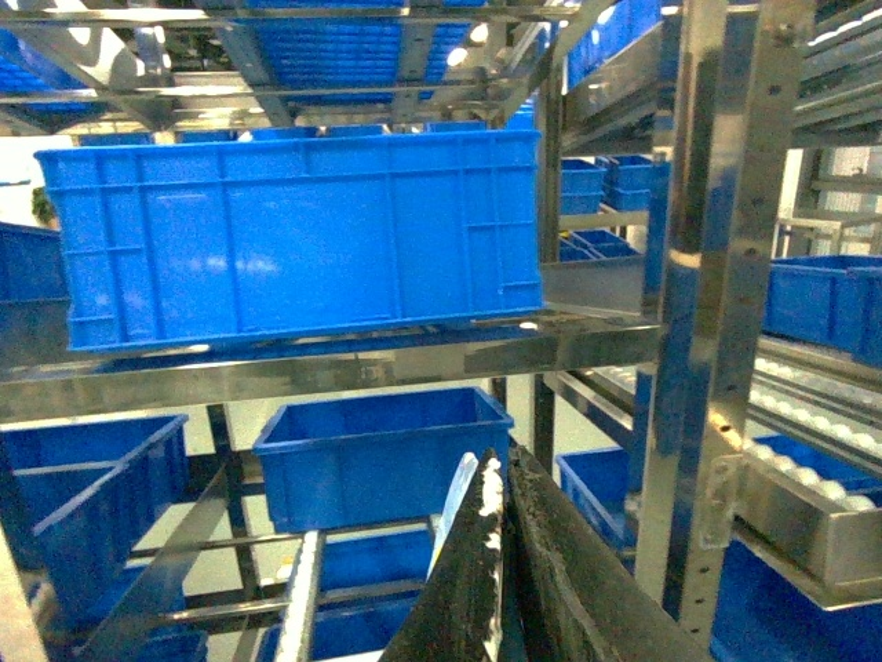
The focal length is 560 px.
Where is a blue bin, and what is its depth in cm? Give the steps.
Position in the image: (225, 248)
Edge pixels: (65, 251), (533, 230)
Span in the image = sqrt((533 - 65)**2 + (251 - 230)**2) = 468 px
Physical span ~ 39.3 cm
Distance from the camera = focal length * physical span / span in the image = 560 * 39.3 / 468 = 47.0 cm
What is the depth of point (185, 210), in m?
0.453
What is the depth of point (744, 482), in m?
0.622
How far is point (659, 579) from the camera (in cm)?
62.5
